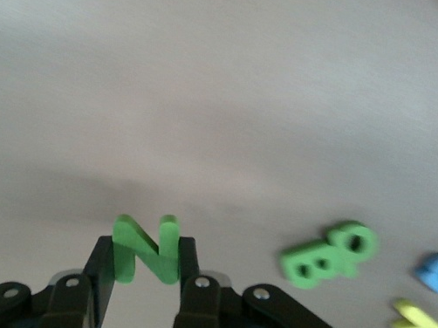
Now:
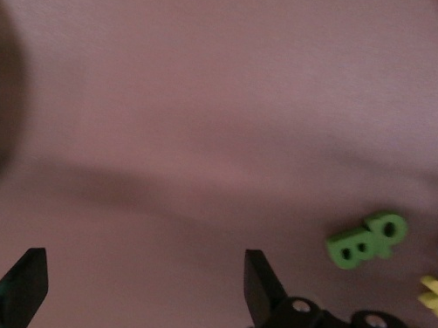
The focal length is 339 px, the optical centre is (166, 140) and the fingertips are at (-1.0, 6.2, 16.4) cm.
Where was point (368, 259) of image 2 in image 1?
[330, 278]
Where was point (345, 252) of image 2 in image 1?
[303, 269]
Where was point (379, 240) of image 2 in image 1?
[343, 256]
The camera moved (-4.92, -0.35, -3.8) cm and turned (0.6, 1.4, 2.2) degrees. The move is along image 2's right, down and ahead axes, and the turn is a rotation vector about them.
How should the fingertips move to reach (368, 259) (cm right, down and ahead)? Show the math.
In image 1: (330, 278)
Lens distortion: small
Without the rotation = (330, 278) rotated by (-0.6, -1.4, -2.2) degrees = (326, 274)
Shift in x = 326 - 368 = -42 px
Pixels from centre = 326 - 166 = 160 px
Depth = (focal length × move right - pixels from centre × move ahead) / shift = (339 × (-4.92) - 160 × (-3.8)) / (-42) = (-1667.88 - (-608)) / (-42) = -1059.88 / (-42) = 25.2 cm
Right of the camera ≈ 15.2 cm
Down from the camera ≈ 8.9 cm
Offset = (right, down, depth) - fingertips = (15.2, 8.9, 25.2) - (-1.0, 6.2, 16.4) = (16.2, 2.7, 8.8) cm
Between the fingers? no
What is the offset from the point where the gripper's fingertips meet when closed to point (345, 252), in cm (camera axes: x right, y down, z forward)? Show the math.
In image 1: (303, 269)
Lens distortion: small
Without the rotation = (303, 269) rotated by (-0.6, -1.4, -2.2) degrees = (299, 267)
Shift in x = 299 - 345 = -46 px
Pixels from centre = 299 - 166 = 133 px
Depth = (focal length × move right - pixels from centre × move ahead) / shift = (339 × (-4.92) - 133 × (-3.8)) / (-46) = (-1667.88 - (-505.4)) / (-46) = -1162.48 / (-46) = 25.3 cm
Right of the camera = (x - centre x) × depth / focal length = (345 - 166) × 25.3 / 339 = 13.4 cm
Down from the camera = (y - centre y) × depth / focal length = (252 - 140) × 25.3 / 339 = 8.4 cm
Offset = (right, down, depth) - fingertips = (13.4, 8.4, 25.3) - (-1.0, 6.2, 16.4) = (14.4, 2.2, 8.9) cm
Between the fingers? no
